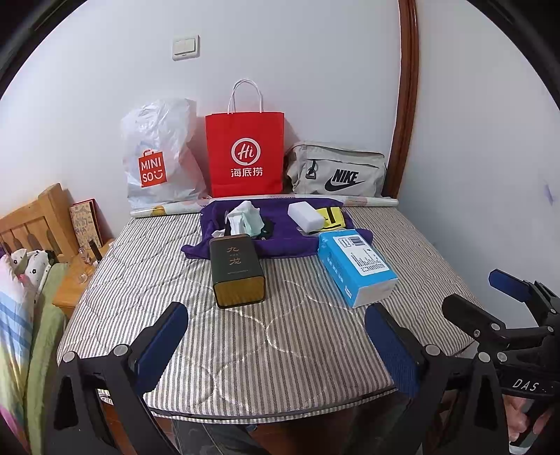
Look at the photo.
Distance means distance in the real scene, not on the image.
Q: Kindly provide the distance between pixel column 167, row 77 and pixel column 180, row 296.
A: The distance is about 65.9 centimeters.
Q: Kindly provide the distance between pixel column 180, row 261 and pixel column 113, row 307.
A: The distance is about 17.4 centimeters.
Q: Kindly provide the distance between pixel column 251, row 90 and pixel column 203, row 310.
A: The distance is about 63.9 centimeters.
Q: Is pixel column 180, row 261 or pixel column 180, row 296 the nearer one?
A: It's pixel column 180, row 296.
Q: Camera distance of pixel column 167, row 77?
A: Roughly 46.7 centimeters from the viewpoint.
